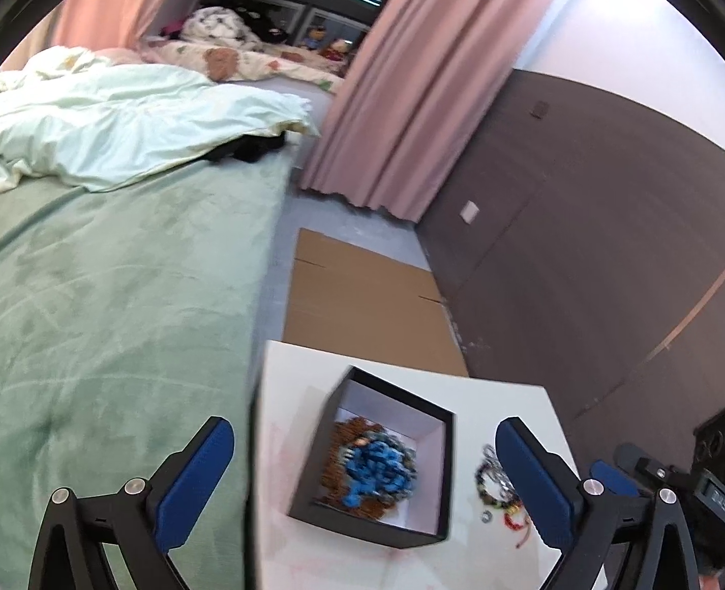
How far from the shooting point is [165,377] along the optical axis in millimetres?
215

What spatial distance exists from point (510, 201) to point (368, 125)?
750mm

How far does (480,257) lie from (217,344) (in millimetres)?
1162

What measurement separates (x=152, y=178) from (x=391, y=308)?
3.087ft

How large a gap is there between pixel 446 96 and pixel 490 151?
0.346 metres

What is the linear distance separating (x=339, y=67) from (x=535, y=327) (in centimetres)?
196.3

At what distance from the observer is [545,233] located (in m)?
0.927

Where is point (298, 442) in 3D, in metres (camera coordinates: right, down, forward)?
(-0.053, 0.119, 0.230)

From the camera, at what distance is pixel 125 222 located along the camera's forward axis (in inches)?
12.40

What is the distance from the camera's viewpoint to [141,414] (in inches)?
7.19

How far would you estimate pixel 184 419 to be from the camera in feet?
0.655

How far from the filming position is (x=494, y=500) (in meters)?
0.254

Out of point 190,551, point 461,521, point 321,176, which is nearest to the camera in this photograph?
point 190,551

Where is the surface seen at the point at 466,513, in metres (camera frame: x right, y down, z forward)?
(0.103, 0.209, 0.237)

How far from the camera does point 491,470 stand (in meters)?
0.287

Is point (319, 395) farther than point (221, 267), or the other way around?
point (221, 267)

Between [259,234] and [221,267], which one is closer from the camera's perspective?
[221,267]

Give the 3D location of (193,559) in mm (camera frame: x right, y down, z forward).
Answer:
(-112, 168, 125)

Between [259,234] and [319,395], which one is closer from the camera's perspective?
[319,395]

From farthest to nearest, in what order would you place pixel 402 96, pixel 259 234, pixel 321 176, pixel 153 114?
pixel 321 176 > pixel 402 96 > pixel 153 114 > pixel 259 234

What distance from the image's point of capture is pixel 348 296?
1139 mm

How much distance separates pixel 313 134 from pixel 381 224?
101.7 centimetres

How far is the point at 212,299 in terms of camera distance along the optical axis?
0.300 metres
